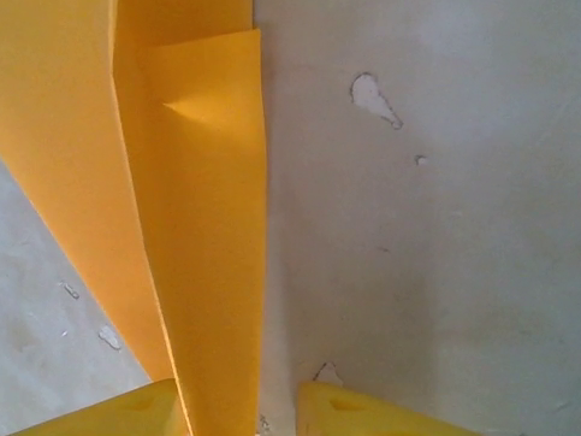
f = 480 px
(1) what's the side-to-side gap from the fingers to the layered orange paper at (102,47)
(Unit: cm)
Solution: left by 3 centimeters
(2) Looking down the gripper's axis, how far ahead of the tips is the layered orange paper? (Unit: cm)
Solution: approximately 5 centimeters
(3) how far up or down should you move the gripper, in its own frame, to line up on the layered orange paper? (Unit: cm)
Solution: up by 6 centimeters
